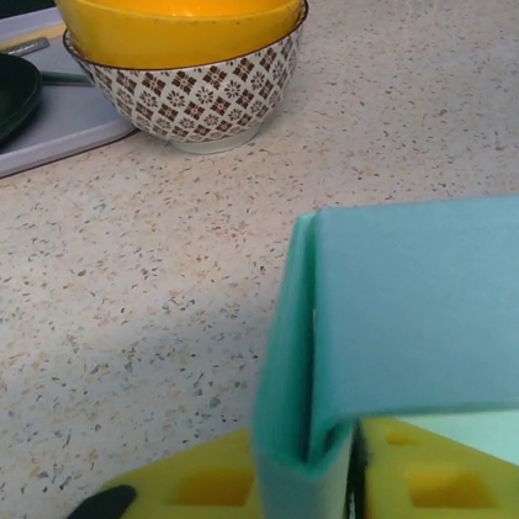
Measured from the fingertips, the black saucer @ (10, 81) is 307 millimetres away.
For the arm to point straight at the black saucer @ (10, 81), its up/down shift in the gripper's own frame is 40 millimetres up.
